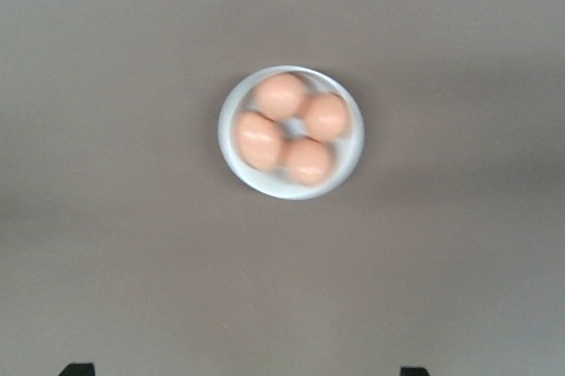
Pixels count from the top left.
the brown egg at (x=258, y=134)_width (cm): 4
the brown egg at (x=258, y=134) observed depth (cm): 46
